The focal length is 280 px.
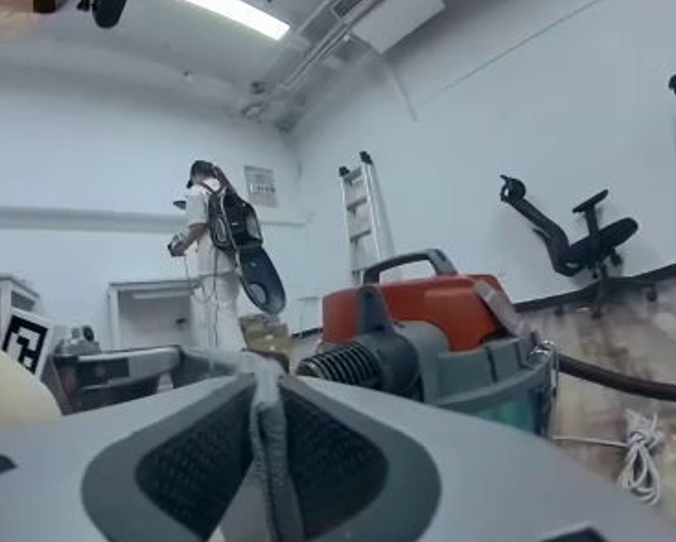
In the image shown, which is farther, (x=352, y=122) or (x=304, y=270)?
(x=304, y=270)

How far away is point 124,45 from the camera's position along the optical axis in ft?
5.908

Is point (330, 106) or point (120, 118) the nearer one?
point (120, 118)

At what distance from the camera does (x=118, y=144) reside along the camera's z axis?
2.138m

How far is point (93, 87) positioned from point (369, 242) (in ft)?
11.907

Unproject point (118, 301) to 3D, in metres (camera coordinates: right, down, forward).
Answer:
(-1.935, 0.315, 1.996)

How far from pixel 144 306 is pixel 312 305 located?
219.1 centimetres

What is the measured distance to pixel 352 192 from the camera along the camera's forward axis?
3.344m

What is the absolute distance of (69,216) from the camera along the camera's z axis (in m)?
1.768

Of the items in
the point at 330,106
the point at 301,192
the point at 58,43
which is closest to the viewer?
the point at 58,43

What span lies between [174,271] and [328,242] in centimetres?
198.8

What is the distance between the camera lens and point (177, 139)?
2677 mm

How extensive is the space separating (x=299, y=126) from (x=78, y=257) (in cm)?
349.5

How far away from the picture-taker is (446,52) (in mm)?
2450

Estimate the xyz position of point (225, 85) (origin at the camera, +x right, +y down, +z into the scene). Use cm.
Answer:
(-126.9, -227.4, 277.0)

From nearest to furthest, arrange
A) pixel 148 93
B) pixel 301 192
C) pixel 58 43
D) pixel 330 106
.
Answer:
pixel 58 43 < pixel 148 93 < pixel 330 106 < pixel 301 192

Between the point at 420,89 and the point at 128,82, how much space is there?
11.121ft

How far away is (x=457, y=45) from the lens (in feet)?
7.748

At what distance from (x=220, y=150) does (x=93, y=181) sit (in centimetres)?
162.3

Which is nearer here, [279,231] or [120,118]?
[120,118]

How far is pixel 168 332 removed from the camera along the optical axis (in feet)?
7.618

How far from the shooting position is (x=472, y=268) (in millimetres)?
2593

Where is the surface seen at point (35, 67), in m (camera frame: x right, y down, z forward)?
(-3.084, -2.210, 1.376)
